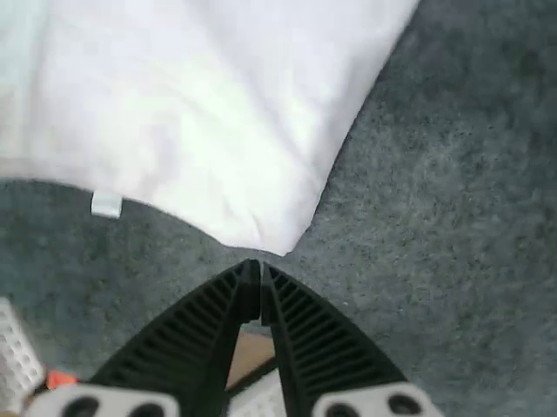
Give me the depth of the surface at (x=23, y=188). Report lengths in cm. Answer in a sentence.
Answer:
The range from the camera to the surface at (x=23, y=188) is 21.8 cm.
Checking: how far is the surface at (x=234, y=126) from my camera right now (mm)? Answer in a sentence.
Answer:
The distance between the lens and the surface at (x=234, y=126) is 205 mm.
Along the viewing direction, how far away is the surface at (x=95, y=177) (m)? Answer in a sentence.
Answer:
From where the picture was taken, the surface at (x=95, y=177) is about 0.217 m away.
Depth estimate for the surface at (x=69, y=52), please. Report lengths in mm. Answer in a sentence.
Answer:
The surface at (x=69, y=52) is at a depth of 193 mm.
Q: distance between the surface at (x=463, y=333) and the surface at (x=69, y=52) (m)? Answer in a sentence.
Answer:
The actual distance between the surface at (x=463, y=333) and the surface at (x=69, y=52) is close to 0.269 m.
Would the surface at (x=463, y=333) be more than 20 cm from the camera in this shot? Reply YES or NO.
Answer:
YES.
